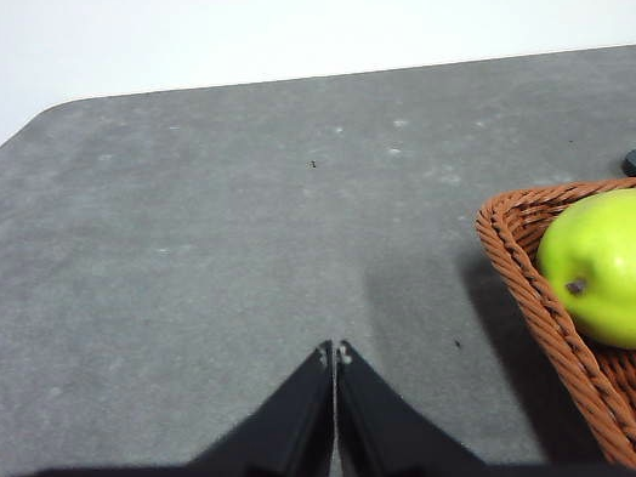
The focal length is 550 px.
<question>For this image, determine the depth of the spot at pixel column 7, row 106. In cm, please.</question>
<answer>~75.1 centimetres.</answer>
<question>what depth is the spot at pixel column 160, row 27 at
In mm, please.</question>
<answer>~712 millimetres.</answer>
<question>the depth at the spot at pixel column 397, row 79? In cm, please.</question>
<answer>~71.5 centimetres.</answer>
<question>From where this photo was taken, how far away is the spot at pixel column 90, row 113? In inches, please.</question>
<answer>~27.8 inches.</answer>
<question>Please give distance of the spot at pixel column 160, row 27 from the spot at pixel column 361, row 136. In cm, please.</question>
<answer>~32.8 centimetres.</answer>
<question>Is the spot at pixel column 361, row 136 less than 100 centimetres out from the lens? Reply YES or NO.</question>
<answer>YES.</answer>
